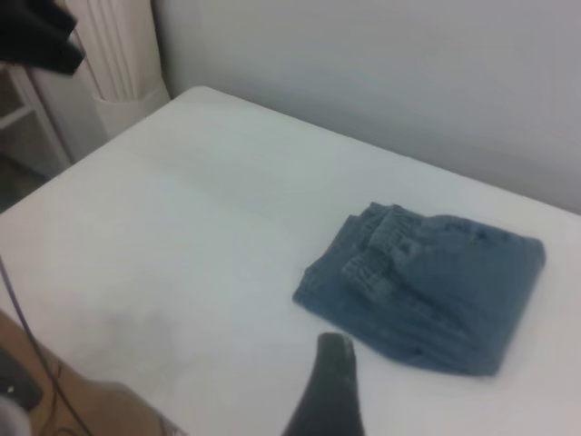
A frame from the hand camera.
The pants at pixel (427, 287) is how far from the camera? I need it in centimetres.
67.8 centimetres

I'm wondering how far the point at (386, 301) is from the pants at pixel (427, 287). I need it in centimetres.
5.2 centimetres

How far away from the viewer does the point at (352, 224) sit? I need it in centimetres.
81.2 centimetres

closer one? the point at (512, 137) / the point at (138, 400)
the point at (138, 400)

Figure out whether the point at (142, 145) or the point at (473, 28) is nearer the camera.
the point at (473, 28)

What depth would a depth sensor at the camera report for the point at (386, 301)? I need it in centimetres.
68.8 centimetres

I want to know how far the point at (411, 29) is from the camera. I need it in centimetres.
88.0 centimetres

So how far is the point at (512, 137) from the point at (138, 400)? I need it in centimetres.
68.4 centimetres

